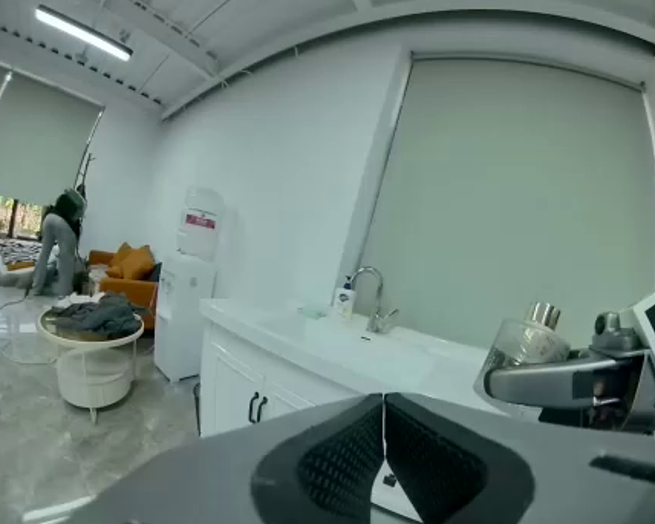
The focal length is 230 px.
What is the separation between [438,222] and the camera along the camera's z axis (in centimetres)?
104.9

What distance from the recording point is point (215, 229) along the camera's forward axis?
1.644 metres

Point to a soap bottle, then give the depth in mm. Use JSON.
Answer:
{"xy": [345, 298], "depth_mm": 993}

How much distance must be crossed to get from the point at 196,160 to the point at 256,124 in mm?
932

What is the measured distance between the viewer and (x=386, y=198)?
1223 millimetres

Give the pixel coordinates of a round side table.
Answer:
[91,343]

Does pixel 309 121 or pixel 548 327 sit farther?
pixel 309 121

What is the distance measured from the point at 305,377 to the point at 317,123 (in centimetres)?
143.8

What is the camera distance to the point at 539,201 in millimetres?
796

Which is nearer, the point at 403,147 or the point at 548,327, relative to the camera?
the point at 548,327

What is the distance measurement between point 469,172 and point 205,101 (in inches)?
126.56

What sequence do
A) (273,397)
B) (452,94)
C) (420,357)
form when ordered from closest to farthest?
(273,397)
(420,357)
(452,94)

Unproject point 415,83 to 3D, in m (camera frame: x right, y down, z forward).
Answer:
(0.517, -1.196, 1.259)

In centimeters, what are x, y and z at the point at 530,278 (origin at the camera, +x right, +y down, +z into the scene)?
(88.9, 5.7, 77.8)

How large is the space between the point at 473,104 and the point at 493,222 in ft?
2.465

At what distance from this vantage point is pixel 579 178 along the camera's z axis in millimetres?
691

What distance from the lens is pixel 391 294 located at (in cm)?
111.7

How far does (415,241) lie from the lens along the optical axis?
1096 mm

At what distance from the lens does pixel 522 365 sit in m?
0.129
